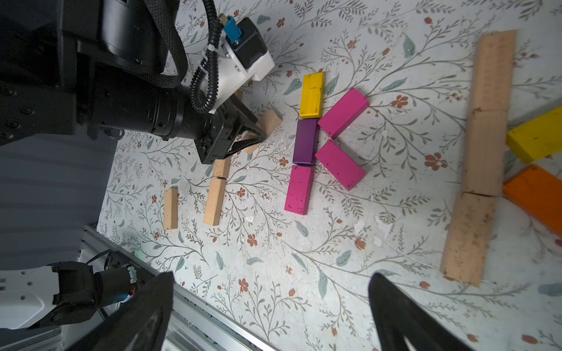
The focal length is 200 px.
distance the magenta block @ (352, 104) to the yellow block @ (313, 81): 6.8 cm.
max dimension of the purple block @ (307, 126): 6.2 cm.
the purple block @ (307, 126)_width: 3.0 cm.
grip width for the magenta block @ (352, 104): 3.1 cm.
